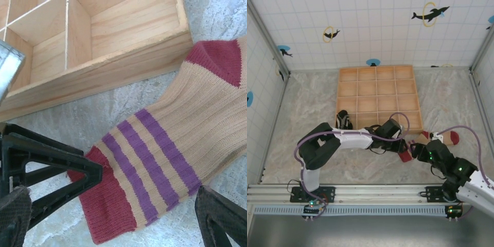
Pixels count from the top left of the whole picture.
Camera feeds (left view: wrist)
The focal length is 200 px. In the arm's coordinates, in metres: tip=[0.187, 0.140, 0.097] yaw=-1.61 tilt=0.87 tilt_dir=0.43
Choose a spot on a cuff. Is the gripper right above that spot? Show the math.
Cuff: pixel (111, 206)
Going straight down, the gripper lands at: (160, 192)
Error right in the picture: about -0.047 m
Error up in the picture: about -0.013 m
Picture right, in the arm's axes = (cos(yaw), sin(yaw)) = (cos(-1.61), sin(-1.61)) = (-0.039, -0.999)
Picture up, in the arm's axes = (-sin(yaw), cos(yaw)) = (0.999, -0.039)
Move = error right * picture right + error up * picture up = -0.047 * (-0.039, -0.999) + (-0.013) * (0.999, -0.039) = (-0.011, 0.047) m
New position = tip + move = (0.187, 0.140) + (-0.011, 0.047) = (0.176, 0.187) m
Distance to move = sqrt((-0.011)^2 + 0.047^2) = 0.048 m
Lined up (within 0.02 m)? 0.048 >= 0.02, so no
